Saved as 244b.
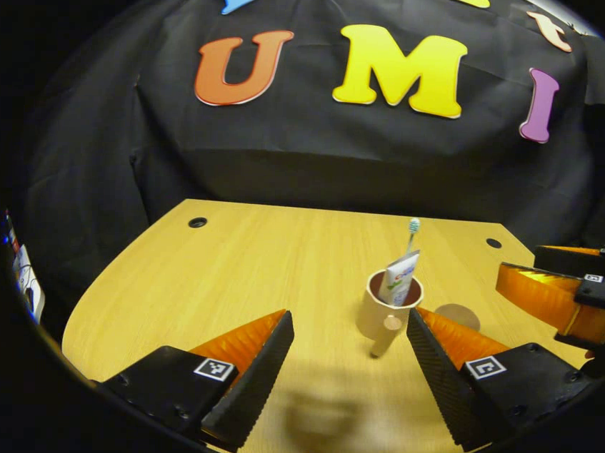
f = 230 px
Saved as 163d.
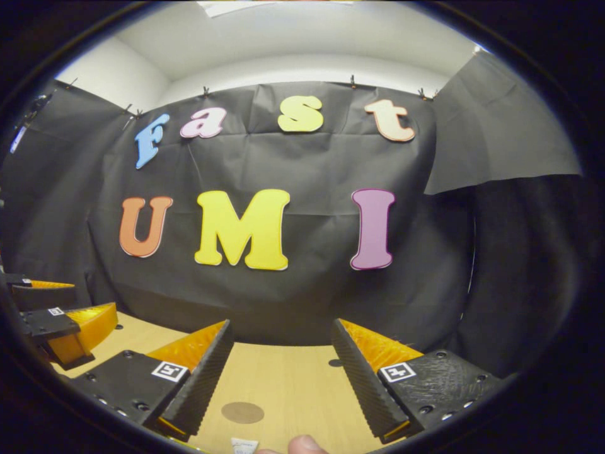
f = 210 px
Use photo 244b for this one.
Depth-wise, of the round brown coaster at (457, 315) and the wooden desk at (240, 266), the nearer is the round brown coaster.
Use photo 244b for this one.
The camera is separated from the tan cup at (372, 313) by 221 millimetres.
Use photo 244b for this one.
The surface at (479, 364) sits 49 millimetres from the camera.
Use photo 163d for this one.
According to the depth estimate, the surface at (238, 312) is 618 millimetres from the camera.
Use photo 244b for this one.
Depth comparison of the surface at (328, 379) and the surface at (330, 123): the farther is the surface at (330, 123).
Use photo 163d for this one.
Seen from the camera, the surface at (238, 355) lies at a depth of 526 millimetres.
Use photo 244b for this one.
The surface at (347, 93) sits 389 millimetres from the camera.
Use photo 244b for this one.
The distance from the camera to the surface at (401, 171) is 460 millimetres.
